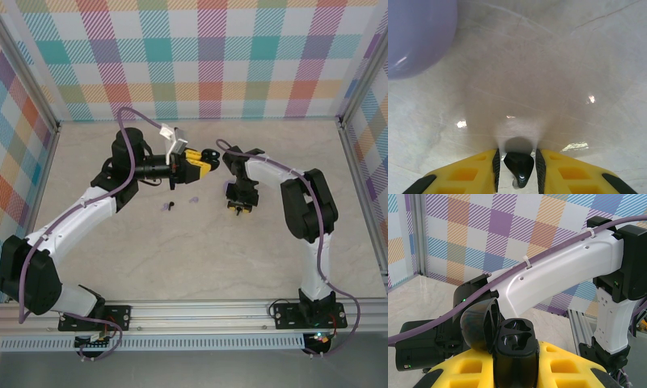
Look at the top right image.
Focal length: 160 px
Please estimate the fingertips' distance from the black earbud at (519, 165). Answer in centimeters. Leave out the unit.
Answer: 0.8
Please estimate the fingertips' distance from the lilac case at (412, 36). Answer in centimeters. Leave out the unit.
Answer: 7.8
